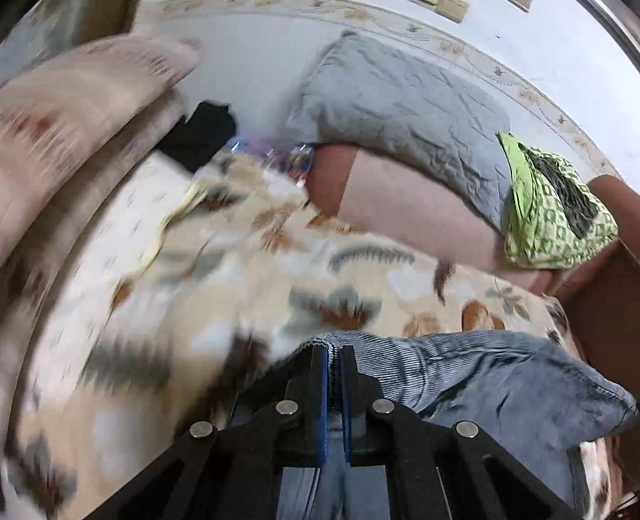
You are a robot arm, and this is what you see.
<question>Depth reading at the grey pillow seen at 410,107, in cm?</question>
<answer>51.2 centimetres</answer>
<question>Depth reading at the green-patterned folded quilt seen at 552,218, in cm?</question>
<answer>48.5 centimetres</answer>
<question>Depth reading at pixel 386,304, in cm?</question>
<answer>42.8 centimetres</answer>
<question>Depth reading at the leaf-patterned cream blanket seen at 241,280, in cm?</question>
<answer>33.6 centimetres</answer>
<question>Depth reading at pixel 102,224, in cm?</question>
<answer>30.0 centimetres</answer>
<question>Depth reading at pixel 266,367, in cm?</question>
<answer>28.9 centimetres</answer>
